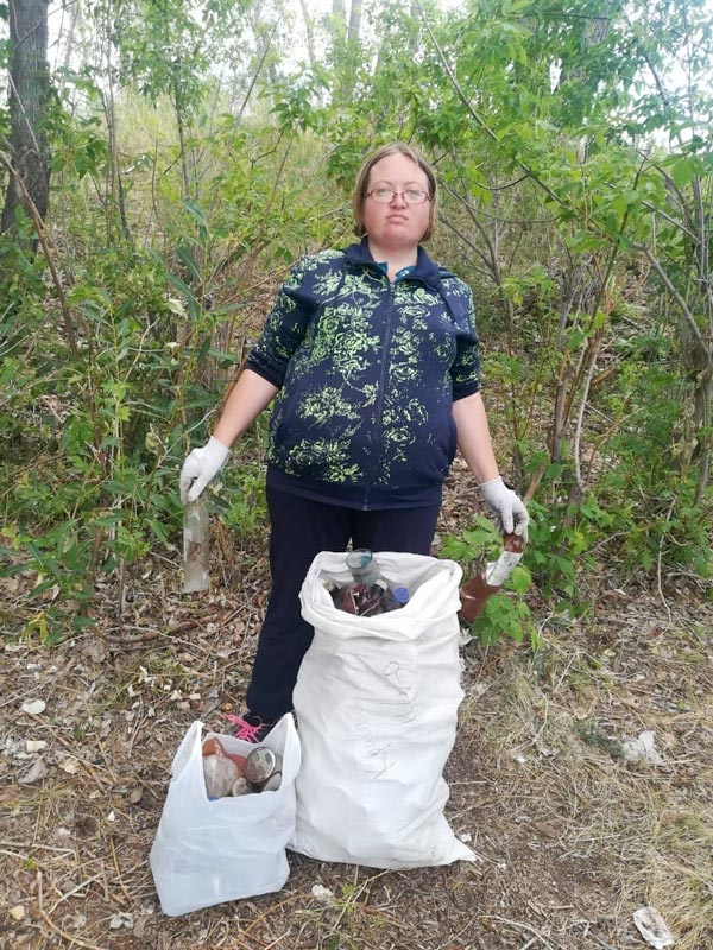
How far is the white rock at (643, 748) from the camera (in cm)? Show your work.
Endpoints: (621, 753), (660, 754)
Actual size ~ 12.2 cm
Apparent size = sqrt((660 - 621)**2 + (754 - 753)**2) = 39 px
Focal length ~ 680 px
Depth = focal length * actual size / apparent size = 680 * 12.2 / 39 = 212.7 cm
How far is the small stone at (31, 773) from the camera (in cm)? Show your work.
Endpoints: (43, 758), (20, 784)
Actual size ~ 9.5 cm
Apparent size = sqrt((43 - 20)**2 + (784 - 758)**2) = 35 px
Depth = focal length * actual size / apparent size = 680 * 9.5 / 35 = 184.6 cm
